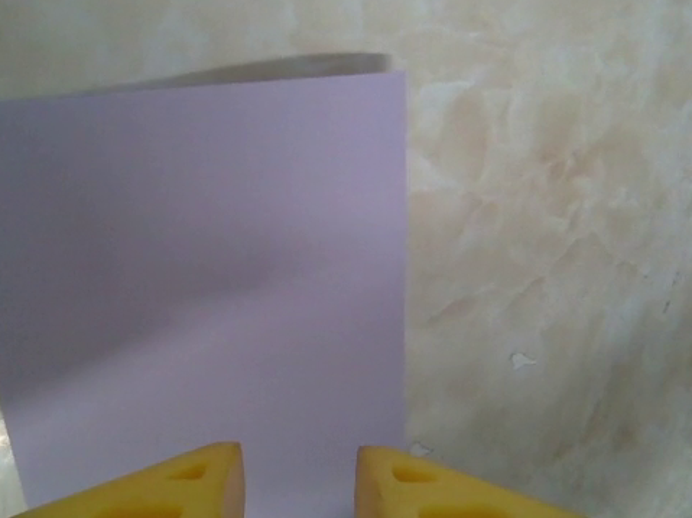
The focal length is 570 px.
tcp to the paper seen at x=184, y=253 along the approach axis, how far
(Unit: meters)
0.038 m.
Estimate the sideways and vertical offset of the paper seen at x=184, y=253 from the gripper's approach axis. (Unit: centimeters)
Left 2.4 cm; up 2.2 cm.
